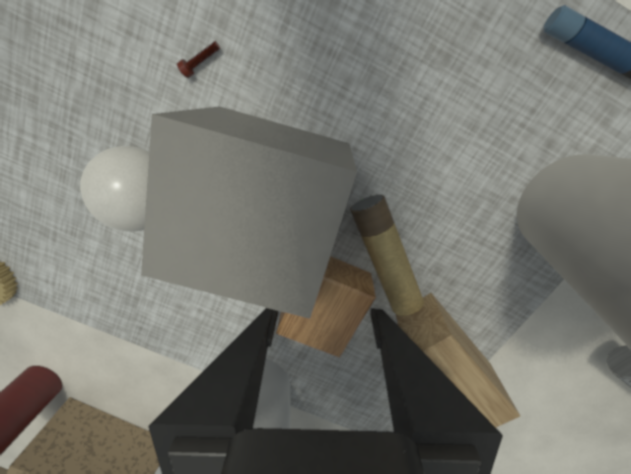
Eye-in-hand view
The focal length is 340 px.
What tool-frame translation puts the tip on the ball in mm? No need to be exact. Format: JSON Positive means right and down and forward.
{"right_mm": -87, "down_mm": -77, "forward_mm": -24}
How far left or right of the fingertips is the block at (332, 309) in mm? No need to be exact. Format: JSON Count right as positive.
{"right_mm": 4}
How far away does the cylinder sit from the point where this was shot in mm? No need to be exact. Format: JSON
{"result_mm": 216}
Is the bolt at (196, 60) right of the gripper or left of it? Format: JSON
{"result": "left"}
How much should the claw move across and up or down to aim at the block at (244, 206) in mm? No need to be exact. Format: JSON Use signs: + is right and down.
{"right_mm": -27, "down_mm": -78}
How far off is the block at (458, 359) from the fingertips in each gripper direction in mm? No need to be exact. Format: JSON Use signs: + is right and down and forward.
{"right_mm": 66, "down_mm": 7, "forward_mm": -29}
